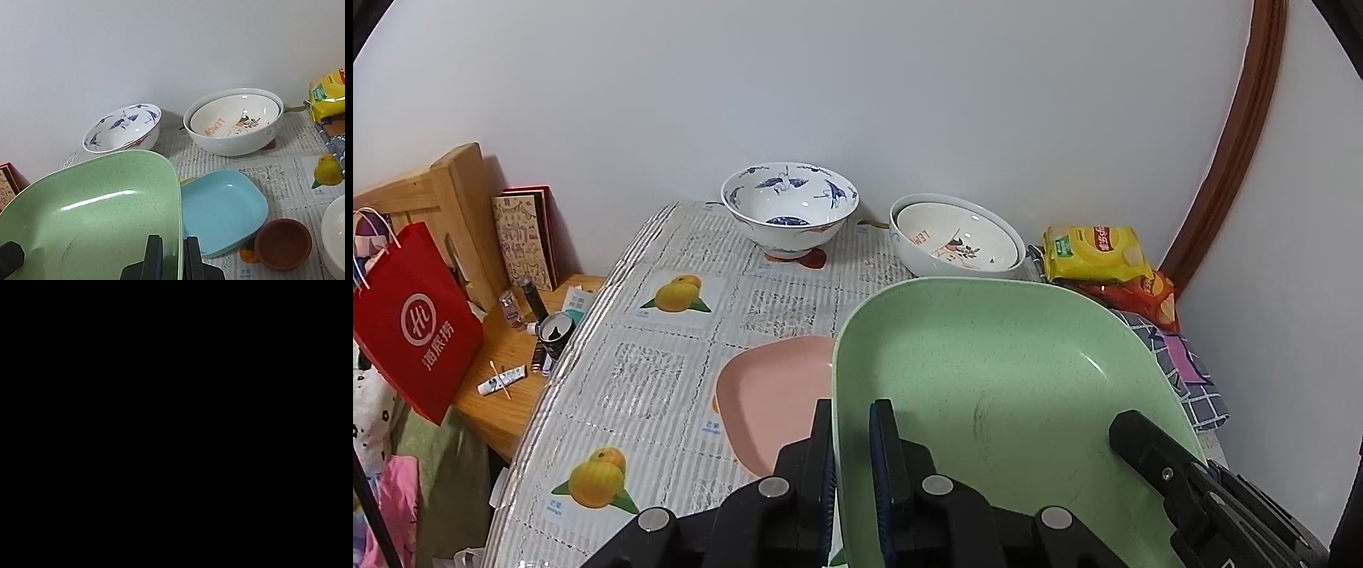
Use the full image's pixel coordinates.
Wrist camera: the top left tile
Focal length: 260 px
* **extra camera distance the point at (14, 117) compared to the point at (205, 44):** 15.4 cm.
* **sensor-to-point at (301, 112) distance:** 54.4 cm.
* **depth reading for the blue plate seen at (221, 213):** 37.7 cm.
* **estimated depth of the green plate seen at (89, 224):** 16.5 cm.
* **front-most of the point at (33, 166), the point at (69, 277):** The point at (69, 277).
